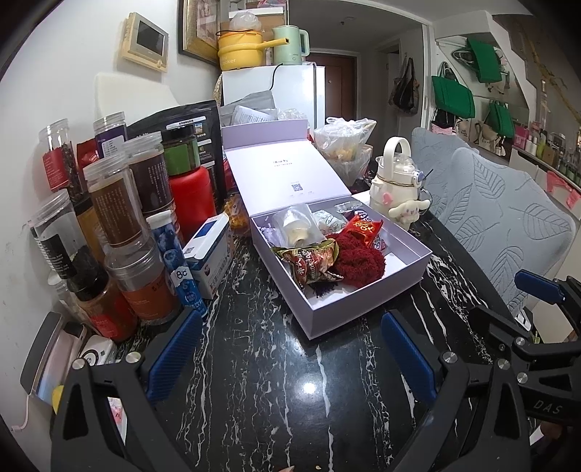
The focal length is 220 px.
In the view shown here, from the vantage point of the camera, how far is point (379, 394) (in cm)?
19.2

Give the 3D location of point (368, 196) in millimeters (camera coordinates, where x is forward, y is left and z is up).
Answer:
(523, -197, 123)

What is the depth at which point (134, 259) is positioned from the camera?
221mm

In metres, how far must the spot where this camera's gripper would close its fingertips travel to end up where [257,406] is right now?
0.15

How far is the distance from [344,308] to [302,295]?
0.05 metres

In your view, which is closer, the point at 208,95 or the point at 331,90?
the point at 208,95

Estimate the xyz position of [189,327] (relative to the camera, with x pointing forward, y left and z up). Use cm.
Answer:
(9.4, 4.8, -3.9)

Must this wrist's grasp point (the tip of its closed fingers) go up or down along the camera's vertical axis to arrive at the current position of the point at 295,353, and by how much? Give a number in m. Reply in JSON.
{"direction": "down", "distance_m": 0.093}

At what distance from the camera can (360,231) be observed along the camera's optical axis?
33.4 centimetres

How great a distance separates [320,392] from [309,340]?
7.0 cm

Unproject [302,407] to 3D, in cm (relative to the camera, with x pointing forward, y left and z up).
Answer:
(18.8, -1.4, -16.9)

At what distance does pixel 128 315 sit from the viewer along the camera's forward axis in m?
0.24

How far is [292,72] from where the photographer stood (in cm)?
84.3

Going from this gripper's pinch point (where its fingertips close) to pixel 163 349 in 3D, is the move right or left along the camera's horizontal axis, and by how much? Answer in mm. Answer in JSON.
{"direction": "left", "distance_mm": 50}

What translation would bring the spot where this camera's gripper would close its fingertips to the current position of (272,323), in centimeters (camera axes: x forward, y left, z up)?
(15.0, 2.1, -6.8)

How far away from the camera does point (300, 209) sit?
14.72 inches

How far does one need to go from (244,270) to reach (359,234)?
194 mm

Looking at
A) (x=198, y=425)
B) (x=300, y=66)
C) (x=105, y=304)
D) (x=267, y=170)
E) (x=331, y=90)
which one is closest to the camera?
(x=198, y=425)

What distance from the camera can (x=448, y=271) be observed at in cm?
33.9

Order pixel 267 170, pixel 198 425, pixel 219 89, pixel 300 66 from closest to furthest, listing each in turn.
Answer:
pixel 198 425 → pixel 267 170 → pixel 219 89 → pixel 300 66

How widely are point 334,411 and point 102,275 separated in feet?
1.04

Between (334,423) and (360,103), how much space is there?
410.5 centimetres

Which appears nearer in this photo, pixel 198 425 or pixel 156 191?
pixel 198 425

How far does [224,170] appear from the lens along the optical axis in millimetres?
467

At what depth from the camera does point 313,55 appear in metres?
2.72

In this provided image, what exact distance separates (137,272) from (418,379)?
279 millimetres
